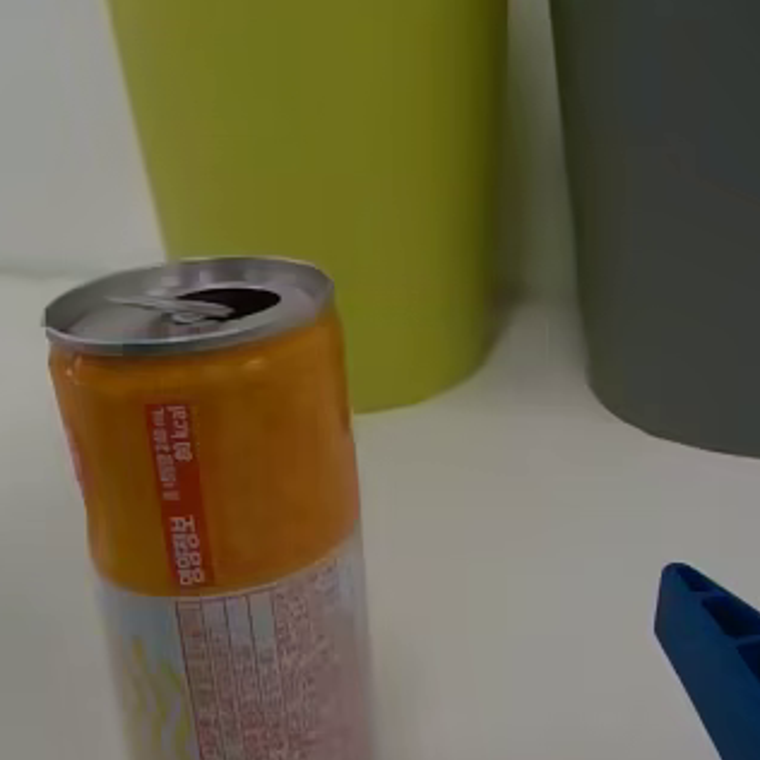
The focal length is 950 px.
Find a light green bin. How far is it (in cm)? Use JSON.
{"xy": [318, 126], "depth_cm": 39.1}
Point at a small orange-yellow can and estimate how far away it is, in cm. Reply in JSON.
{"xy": [229, 600], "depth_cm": 15.9}
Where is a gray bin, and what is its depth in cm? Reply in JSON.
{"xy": [729, 119], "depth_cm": 32.1}
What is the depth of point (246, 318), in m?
0.161
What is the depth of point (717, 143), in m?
0.327
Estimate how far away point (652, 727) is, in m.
0.240
